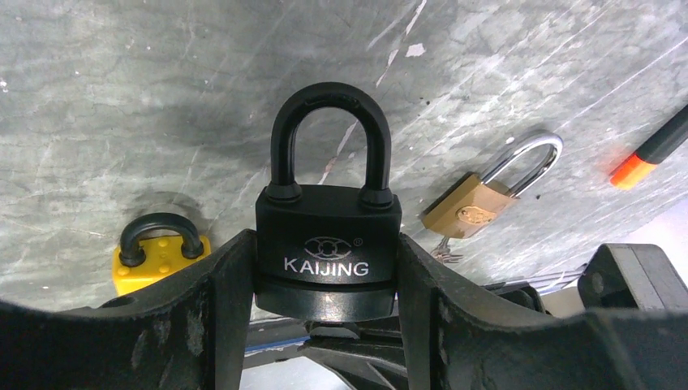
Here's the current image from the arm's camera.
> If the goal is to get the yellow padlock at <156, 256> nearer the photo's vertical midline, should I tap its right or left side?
left
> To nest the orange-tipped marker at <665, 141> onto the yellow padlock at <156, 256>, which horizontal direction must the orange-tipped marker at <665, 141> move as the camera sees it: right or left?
left
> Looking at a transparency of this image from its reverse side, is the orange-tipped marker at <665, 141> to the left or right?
left
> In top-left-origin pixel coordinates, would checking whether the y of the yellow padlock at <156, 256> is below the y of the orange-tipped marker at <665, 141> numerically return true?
no
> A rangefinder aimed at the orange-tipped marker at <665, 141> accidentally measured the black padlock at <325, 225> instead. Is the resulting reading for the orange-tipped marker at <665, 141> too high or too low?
too low
